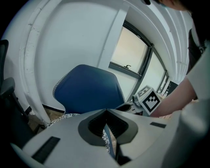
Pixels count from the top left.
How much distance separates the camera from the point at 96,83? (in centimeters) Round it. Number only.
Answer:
31
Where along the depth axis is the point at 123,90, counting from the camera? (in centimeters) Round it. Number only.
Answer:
108
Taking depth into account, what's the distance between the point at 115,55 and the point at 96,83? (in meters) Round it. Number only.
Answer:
0.72
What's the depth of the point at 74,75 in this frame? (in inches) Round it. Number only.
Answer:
11
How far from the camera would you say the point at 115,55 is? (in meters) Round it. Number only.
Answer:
0.77
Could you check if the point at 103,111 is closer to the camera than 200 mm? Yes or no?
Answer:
Yes.
